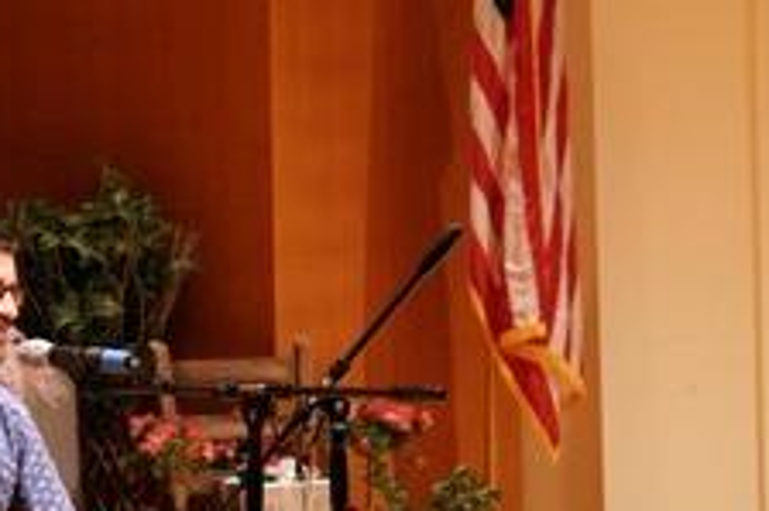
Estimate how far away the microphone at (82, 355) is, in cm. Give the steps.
Edges: (13, 353), (151, 365)
Real span across the view ≈ 20.5 cm
Apparent span = √((151 - 13)² + (365 - 353)²) = 139 px
Focal length ≈ 5650 px
Depth = focal length × real span / apparent span = 5650 × 20.5 / 139 = 833.3 cm
